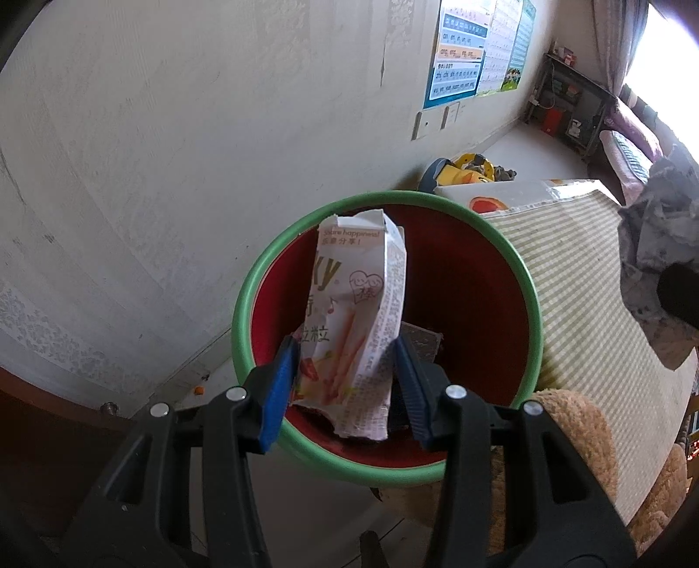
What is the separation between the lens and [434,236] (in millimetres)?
263

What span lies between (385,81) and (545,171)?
145.5cm

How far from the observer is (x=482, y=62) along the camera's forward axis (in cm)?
63.6

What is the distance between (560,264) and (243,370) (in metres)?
0.349

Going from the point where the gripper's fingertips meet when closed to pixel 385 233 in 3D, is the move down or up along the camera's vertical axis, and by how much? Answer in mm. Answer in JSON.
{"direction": "up", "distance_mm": 53}

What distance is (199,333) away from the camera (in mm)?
498

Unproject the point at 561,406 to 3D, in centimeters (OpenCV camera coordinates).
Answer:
(14.7, 9.2, 12.4)

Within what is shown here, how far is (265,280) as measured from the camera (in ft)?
0.687

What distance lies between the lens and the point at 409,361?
98 mm

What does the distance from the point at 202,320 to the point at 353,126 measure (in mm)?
490

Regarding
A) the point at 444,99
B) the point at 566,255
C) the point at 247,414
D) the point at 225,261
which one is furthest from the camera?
the point at 444,99

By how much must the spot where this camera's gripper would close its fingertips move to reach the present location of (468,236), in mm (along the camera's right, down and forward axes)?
(116, -72, 108)

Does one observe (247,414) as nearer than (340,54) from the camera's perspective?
Yes

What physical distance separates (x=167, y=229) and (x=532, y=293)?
17.18 inches

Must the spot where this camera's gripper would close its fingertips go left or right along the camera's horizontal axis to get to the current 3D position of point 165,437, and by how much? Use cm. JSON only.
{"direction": "left", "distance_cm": 4.9}

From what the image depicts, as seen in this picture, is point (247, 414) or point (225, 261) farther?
point (225, 261)

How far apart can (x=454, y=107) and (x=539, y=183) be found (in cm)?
52.9

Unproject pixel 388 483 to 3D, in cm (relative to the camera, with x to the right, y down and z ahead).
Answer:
(2.3, 11.7, 11.6)

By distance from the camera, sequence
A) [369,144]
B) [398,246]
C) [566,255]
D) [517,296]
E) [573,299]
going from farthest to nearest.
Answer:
[369,144] > [566,255] > [573,299] > [517,296] > [398,246]

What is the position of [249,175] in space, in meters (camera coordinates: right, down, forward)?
(-0.151, -0.151, 0.373)

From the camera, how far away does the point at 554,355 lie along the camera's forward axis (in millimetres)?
190

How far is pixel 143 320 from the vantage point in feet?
1.174

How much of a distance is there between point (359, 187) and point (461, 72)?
1.712ft

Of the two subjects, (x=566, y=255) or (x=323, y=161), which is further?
(x=323, y=161)

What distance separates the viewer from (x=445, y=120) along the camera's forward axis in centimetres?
71.4

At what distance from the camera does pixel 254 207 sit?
422 millimetres

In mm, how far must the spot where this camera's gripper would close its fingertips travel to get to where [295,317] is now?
161
